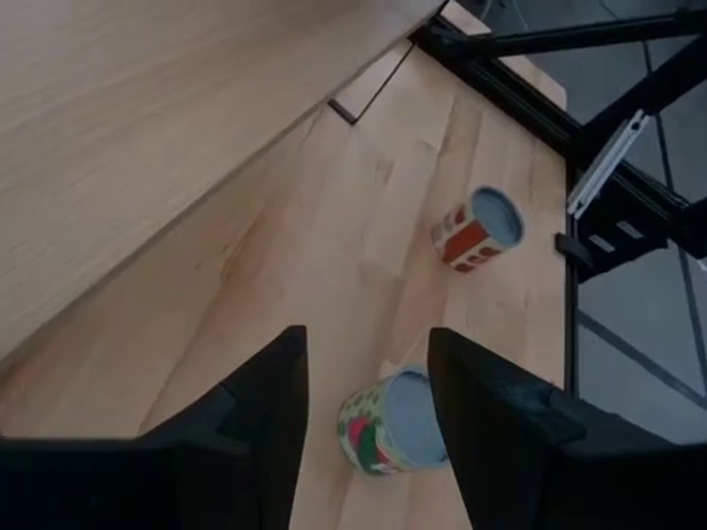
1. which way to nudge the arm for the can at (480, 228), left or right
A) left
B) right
B
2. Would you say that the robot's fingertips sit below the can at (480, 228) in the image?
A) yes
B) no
A
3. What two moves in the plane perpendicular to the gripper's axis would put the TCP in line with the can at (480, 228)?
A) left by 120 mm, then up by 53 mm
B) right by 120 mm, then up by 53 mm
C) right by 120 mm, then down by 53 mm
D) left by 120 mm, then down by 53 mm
C
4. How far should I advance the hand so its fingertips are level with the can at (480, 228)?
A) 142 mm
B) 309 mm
B
